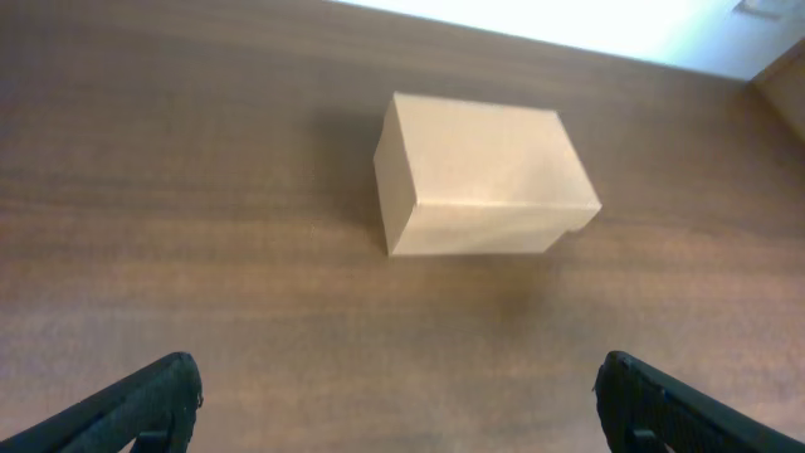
(1) how far in front of the tool tip is the box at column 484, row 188, along the approach
Report lengths in m.
Solution: approximately 0.28 m
(2) left/right distance from the fingertips to the box
Report lengths in m.
Solution: right by 0.07 m
